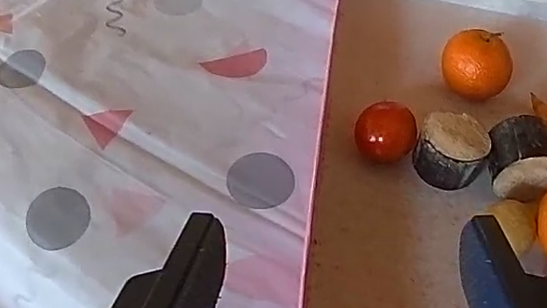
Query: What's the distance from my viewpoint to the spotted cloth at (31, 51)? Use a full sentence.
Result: Seen from the camera, the spotted cloth at (31, 51) lies at a depth of 28.3 centimeters.
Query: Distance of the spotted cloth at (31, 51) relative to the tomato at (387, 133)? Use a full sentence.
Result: A straight line from the tomato at (387, 133) to the spotted cloth at (31, 51) would be 20.6 centimeters long.
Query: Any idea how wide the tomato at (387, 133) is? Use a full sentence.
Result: To fit around the tomato at (387, 133), the fingers should spread 2.9 centimeters.
